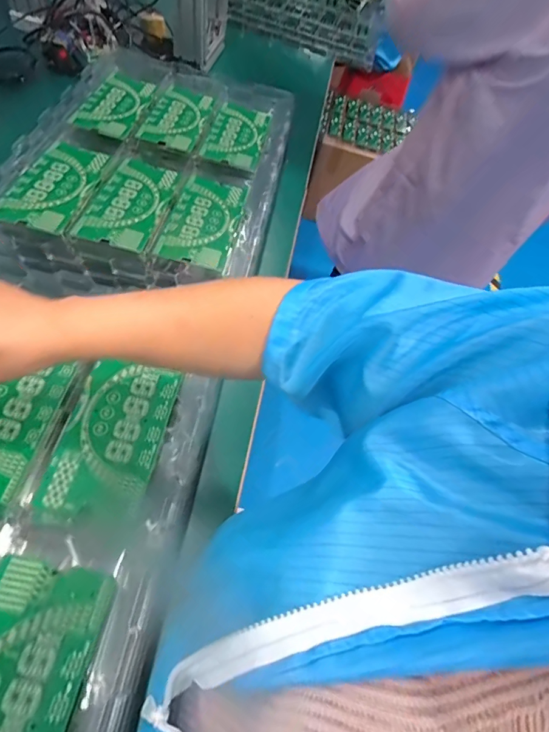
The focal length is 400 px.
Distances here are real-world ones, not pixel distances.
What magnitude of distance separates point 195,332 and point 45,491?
0.963 feet

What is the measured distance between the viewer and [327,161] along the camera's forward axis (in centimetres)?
160.4

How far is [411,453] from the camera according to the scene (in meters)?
0.21

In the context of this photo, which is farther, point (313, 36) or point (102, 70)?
point (313, 36)

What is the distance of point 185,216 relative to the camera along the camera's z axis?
0.69 meters

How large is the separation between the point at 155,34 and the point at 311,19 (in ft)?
1.61

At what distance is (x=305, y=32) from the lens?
1228mm

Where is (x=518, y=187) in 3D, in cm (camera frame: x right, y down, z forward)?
(60.6, -44.3, 100.5)

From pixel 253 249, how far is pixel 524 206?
870 millimetres

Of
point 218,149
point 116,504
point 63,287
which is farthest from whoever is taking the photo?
point 218,149

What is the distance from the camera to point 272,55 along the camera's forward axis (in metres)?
1.22

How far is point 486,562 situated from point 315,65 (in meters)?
1.50

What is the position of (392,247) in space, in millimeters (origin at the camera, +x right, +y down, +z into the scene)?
(311, -312, 1069)

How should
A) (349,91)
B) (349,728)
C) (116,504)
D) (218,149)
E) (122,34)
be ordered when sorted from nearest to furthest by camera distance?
(349,728)
(116,504)
(218,149)
(122,34)
(349,91)

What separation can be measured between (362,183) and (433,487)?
0.97m

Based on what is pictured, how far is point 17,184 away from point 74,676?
688mm

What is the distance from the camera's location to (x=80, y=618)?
15.13 inches

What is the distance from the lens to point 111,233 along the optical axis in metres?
0.64

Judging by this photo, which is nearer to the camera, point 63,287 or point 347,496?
point 347,496

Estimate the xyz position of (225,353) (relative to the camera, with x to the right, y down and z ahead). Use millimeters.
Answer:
(-38, -10, 310)

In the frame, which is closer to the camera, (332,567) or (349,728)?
(349,728)

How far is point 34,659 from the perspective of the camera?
0.36 meters

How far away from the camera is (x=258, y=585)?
0.23 metres
